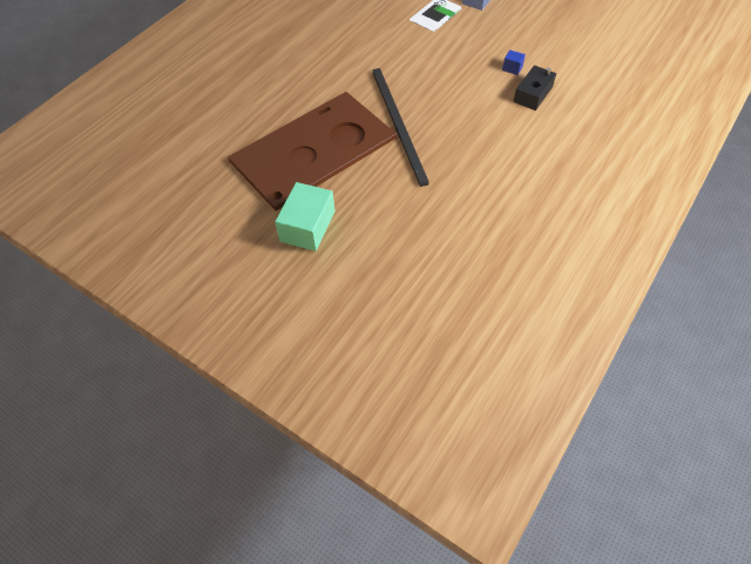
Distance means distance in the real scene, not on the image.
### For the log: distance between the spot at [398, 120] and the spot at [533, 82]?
21.6 cm

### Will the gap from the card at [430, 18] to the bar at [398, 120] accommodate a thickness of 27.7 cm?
no

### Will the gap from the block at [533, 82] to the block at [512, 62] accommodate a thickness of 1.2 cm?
yes

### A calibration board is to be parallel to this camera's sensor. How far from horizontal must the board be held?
33°

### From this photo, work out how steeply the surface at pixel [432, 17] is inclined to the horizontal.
0°

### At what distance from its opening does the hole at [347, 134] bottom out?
0.7 cm

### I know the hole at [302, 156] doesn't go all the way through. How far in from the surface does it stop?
0.4 cm

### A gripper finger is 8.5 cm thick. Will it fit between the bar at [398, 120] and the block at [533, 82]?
yes

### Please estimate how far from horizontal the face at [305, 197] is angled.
0°

